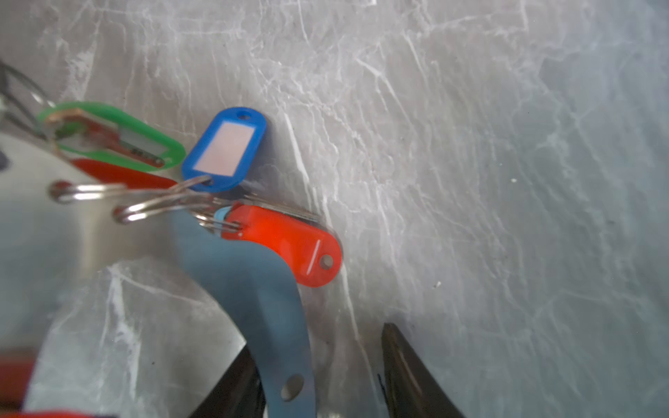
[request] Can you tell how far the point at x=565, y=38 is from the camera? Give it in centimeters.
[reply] 10.4
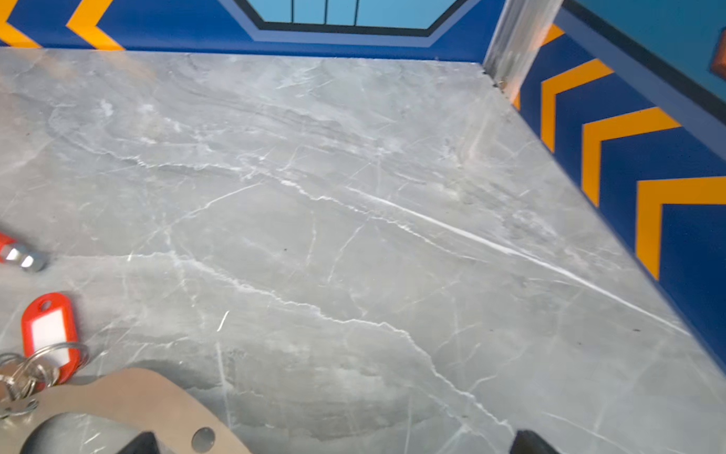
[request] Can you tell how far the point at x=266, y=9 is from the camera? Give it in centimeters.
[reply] 39.0
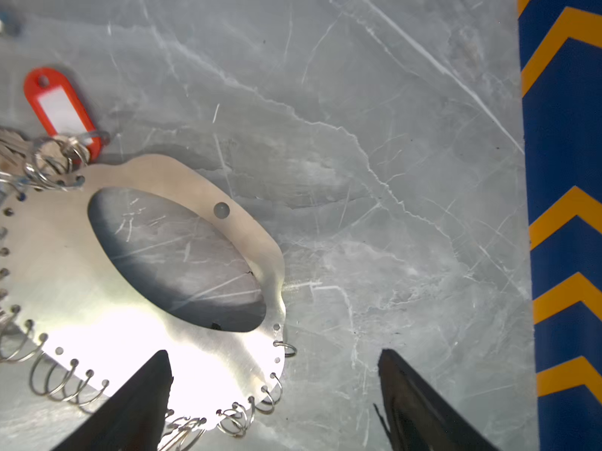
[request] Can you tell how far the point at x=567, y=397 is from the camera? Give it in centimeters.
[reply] 31.2
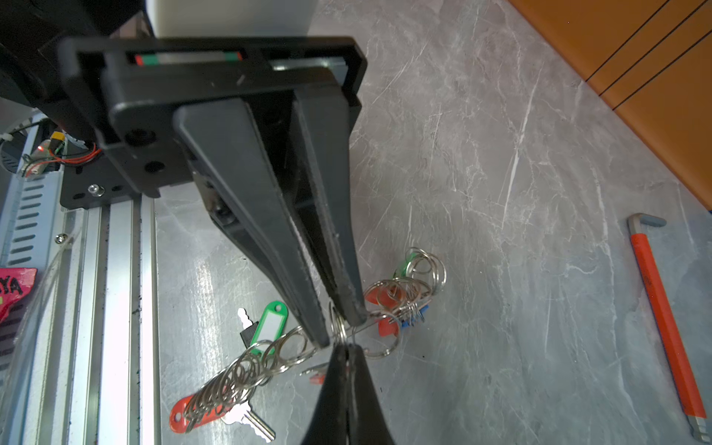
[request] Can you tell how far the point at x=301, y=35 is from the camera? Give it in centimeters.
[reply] 10.2
